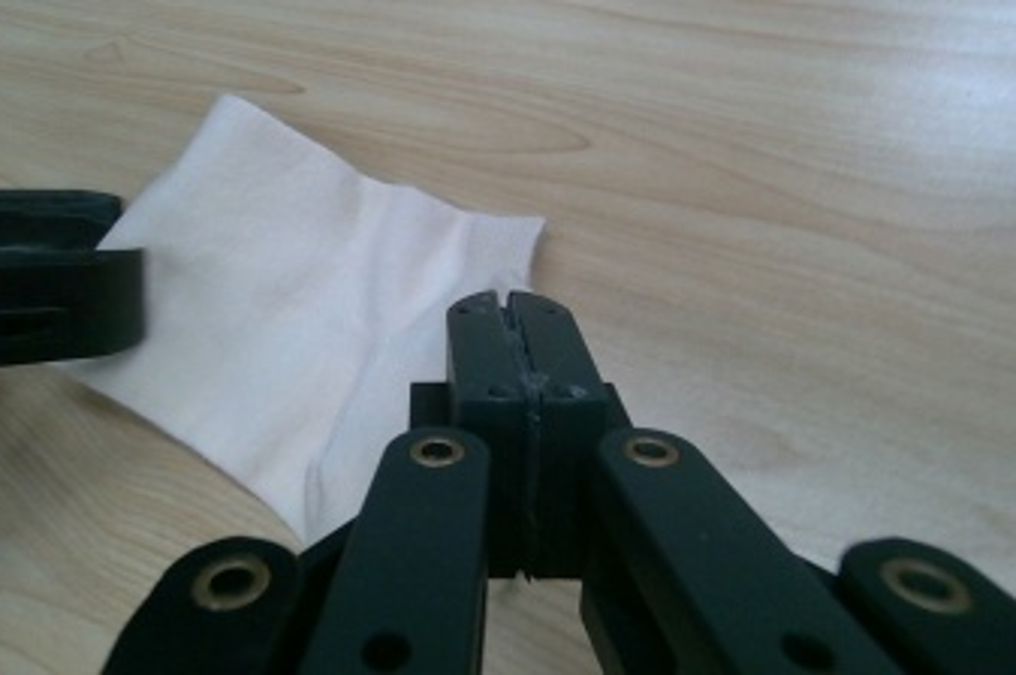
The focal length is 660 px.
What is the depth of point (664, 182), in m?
0.160
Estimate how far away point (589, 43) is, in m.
0.190
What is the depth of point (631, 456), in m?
0.072
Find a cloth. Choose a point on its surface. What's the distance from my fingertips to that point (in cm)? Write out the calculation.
Where the fingertips would meet: at (502, 351), depth: about 11.2 cm
Cloth: at (312, 260), depth: about 16.4 cm
Forward = object depth - fingertip depth = 16.4 - 11.2 = 5.2 cm
Right of the fingertips: about -4.4 cm
Down from the fingertips: about -2.0 cm
Total distance = sqrt(forward^2 + right^2 + down^2) = sqrt(5.2^2 + (-4.4)^2 + (-2.0)^2) = 7.1 cm
